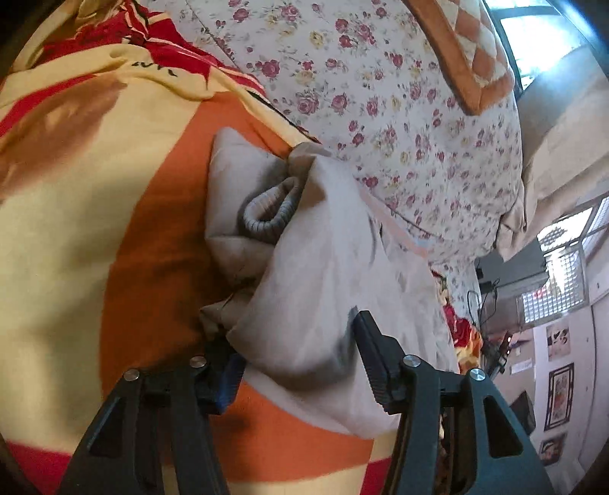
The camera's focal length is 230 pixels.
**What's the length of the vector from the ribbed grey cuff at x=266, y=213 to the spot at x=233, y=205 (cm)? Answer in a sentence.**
I'd say 2.0 cm.

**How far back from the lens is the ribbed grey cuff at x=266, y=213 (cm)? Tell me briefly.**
Depth: 12.4 cm.

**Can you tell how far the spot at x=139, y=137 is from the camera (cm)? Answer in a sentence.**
It's roughly 10.3 cm from the lens.

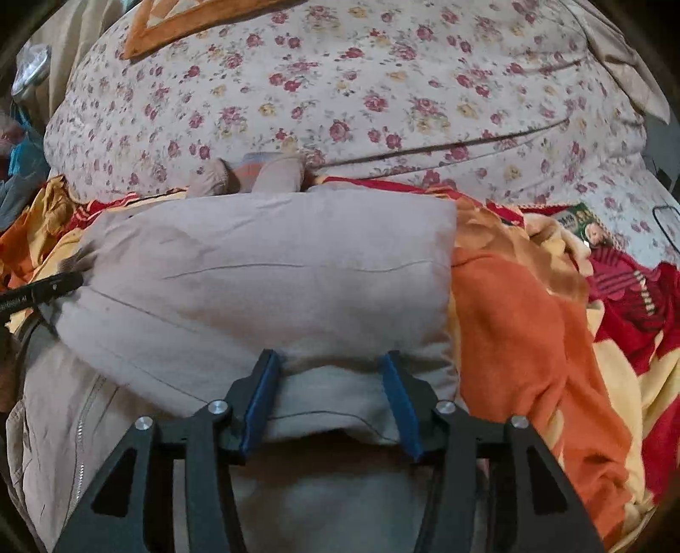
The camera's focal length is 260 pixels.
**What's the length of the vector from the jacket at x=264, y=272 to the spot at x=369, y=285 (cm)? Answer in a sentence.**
I'd say 5.6 cm.

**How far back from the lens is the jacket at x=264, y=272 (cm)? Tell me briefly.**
Depth: 13.7 cm.

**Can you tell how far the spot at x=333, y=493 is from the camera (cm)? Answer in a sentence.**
It's roughly 8.4 cm from the lens.

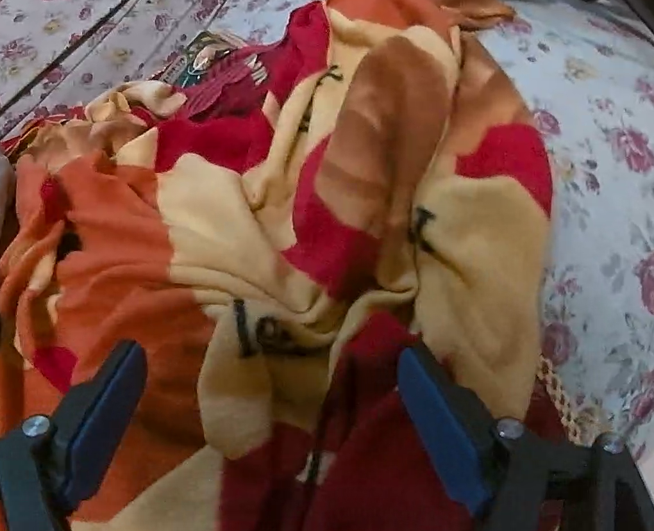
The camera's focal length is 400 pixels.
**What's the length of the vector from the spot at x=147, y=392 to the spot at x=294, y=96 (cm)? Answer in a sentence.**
I'd say 17.5 cm.

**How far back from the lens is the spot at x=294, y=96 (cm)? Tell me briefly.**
Depth: 21.2 cm.

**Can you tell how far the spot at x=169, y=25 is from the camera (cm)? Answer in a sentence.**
It's roughly 37.0 cm from the lens.

